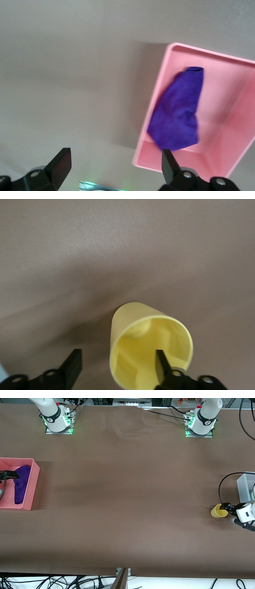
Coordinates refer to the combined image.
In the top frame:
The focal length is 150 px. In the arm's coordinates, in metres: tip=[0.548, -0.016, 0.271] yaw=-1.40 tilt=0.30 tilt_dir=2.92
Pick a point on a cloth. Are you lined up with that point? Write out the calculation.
Cloth: pixel (177, 115)
Where the gripper would land: (134, 79)
Offset right in the picture ≈ 0.117 m
Offset up in the picture ≈ -0.092 m
Picture right, in the arm's axes = (cos(yaw), sin(yaw)) = (cos(-1.40), sin(-1.40)) = (0.170, -0.985)
Picture up, in the arm's axes = (-sin(yaw), cos(yaw)) = (0.985, 0.170)
Move = offset right × picture right + offset up × picture up = 0.117 × (0.170, -0.985) + (-0.092) × (0.985, 0.170) = (-0.071, -0.131) m
New position = tip + move = (0.548, -0.016) + (-0.071, -0.131) = (0.477, -0.147) m
Distance to move = √((-0.071)² + (-0.131)²) = 0.149 m
Lined up (within 0.02 m)? 0.149 ≥ 0.02, so no
